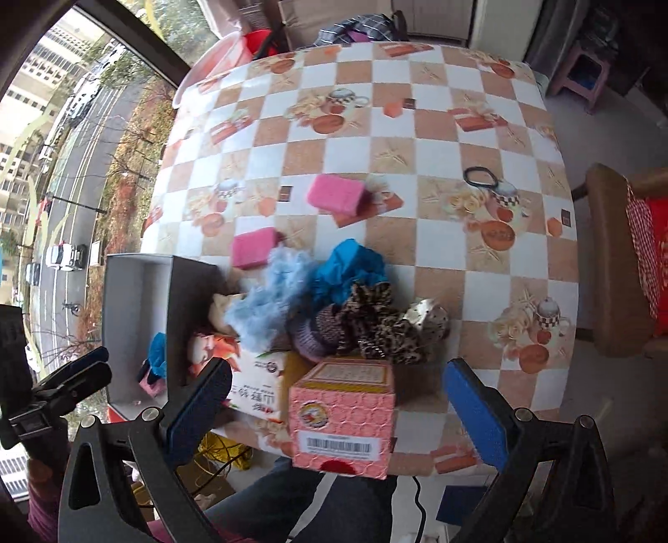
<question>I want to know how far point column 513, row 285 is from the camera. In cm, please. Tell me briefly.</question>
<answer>The depth at point column 513, row 285 is 27.7 centimeters.</answer>
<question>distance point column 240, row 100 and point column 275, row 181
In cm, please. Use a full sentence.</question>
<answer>From point column 240, row 100 to point column 275, row 181 it is 23.1 centimeters.</answer>
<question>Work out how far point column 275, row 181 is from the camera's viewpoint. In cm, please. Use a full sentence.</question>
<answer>In camera coordinates, point column 275, row 181 has a depth of 35.6 centimeters.</answer>
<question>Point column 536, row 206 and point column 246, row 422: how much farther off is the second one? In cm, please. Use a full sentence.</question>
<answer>Measured from the camera, point column 246, row 422 sits behind point column 536, row 206 by 6.7 centimeters.</answer>
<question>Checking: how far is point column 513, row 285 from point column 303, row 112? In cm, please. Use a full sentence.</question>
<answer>Taking depth into account, point column 513, row 285 and point column 303, row 112 are 41.0 centimeters apart.</answer>
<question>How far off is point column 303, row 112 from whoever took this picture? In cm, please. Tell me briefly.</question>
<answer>Point column 303, row 112 sits 35.5 centimeters from the camera.</answer>
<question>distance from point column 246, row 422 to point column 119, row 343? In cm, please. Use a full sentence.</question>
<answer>Going straight from point column 246, row 422 to point column 119, row 343 covers 28.5 centimeters.</answer>
